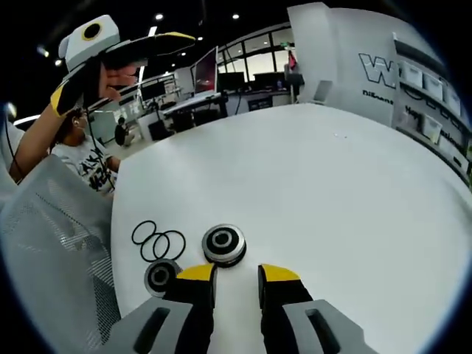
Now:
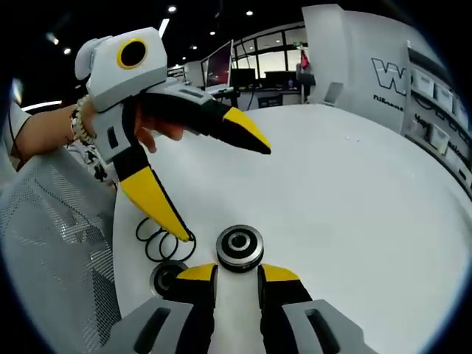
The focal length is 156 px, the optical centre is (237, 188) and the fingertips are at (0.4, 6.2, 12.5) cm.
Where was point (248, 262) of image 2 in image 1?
[231, 257]
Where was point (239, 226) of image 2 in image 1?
[223, 225]
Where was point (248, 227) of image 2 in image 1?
[231, 226]
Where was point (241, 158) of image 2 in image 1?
[229, 160]
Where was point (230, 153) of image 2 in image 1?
[218, 155]
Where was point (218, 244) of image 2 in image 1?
[204, 242]
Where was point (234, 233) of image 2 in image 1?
[218, 231]
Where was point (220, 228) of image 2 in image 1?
[206, 227]
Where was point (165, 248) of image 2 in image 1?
[158, 249]
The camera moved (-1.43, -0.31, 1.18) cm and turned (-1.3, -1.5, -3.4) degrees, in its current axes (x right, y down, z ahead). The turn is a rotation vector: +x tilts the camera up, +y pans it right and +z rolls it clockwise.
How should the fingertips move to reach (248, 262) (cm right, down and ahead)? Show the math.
Same point in image 1: (231, 257)
Lens distortion: too large to triangulate
Estimated depth ≈ 11.7 cm
Right of the camera ≈ 0.9 cm
Down from the camera ≈ 6.0 cm
Offset = (right, down, depth) − fingertips = (0.9, 6.0, 11.7) − (0.4, 6.2, 12.5) = (0.5, -0.2, -0.8) cm
If I closed now, would that point be between the fingertips? yes
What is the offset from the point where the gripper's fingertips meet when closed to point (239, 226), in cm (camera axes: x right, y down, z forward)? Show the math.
Same point in image 1: (223, 225)
Lens distortion: small
Without the rotation = (223, 225) rotated by (1.3, 1.5, 3.4) degrees = (225, 220)
Shift in x = 225 − 239 = -14 px
Pixels from centre = 225 − 237 = -12 px
Depth = (focal length × move right − pixels from centre × move ahead) ÷ shift = (156 × (-1.43) − (-12) × 1.18) ÷ (-14) = (-223.08 − (-14.16)) ÷ (-14) = -208.92 ÷ (-14) = 14.9 cm
Right of the camera = (x − centre x) × depth ÷ focal length = (239 − 237) × 14.9 ÷ 156 = 0.2 cm
Down from the camera = (y − centre y) × depth ÷ focal length = (226 − 188) × 14.9 ÷ 156 = 3.6 cm
Offset = (right, down, depth) − fingertips = (0.2, 3.6, 14.9) − (0.4, 6.2, 12.5) = (-0.2, -2.6, 2.4) cm
If I closed now, would that point be between the fingertips? no
